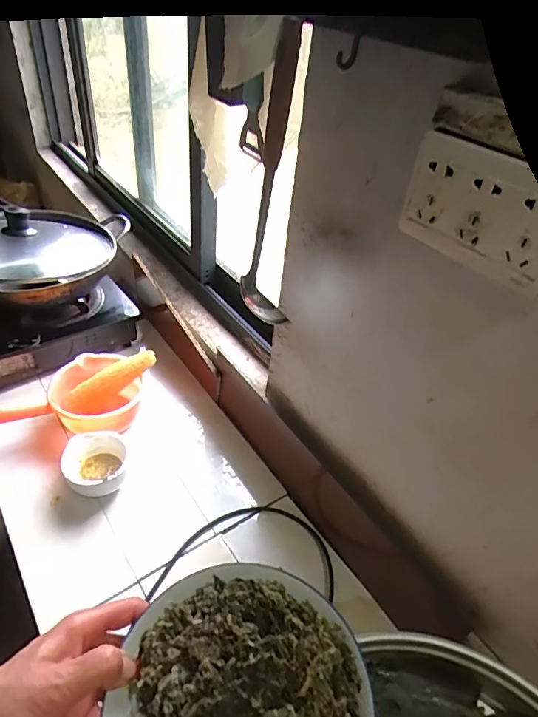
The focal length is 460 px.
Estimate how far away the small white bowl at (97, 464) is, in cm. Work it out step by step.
Endpoints: (60, 464), (127, 464)
Physical size ≈ 11.8 cm
Size in the image = 127 - 60 = 67 px
Distance = focal length · physical size / size in the image = 460 · 11.8 / 67 = 81.0 cm
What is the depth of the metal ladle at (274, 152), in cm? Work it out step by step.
Endpoints: (286, 17), (268, 325)
Physical size ≈ 36.2 cm
Size in the image = √((286 - 268)² + (325 - 17)²) = 309 px
Distance = focal length · physical size / size in the image = 460 · 36.2 / 309 = 53.9 cm
